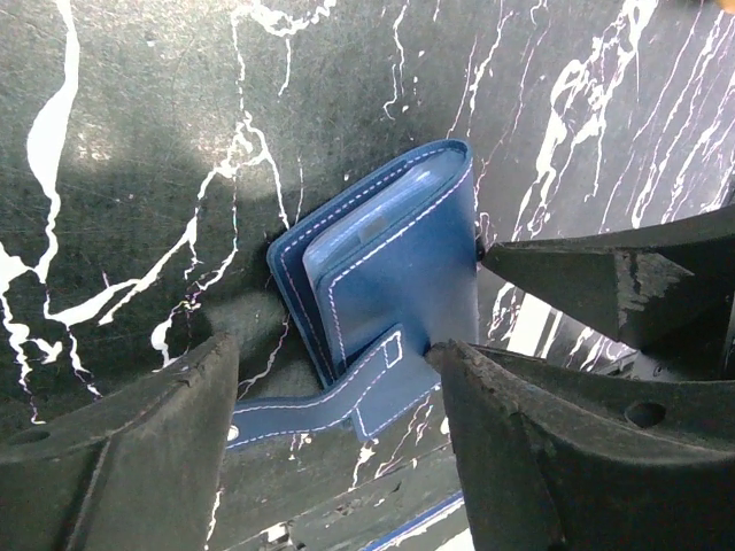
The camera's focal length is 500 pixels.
camera range to the point at (246, 335): 0.16 m
the point at (654, 195) distance from viewpoint: 0.33 m
estimated 3D distance, the point at (654, 195) to the point at (51, 510): 0.37 m
the point at (726, 331) observed depth: 0.17 m
depth of the point at (255, 413): 0.16 m
the point at (51, 510) camera depth: 0.05 m
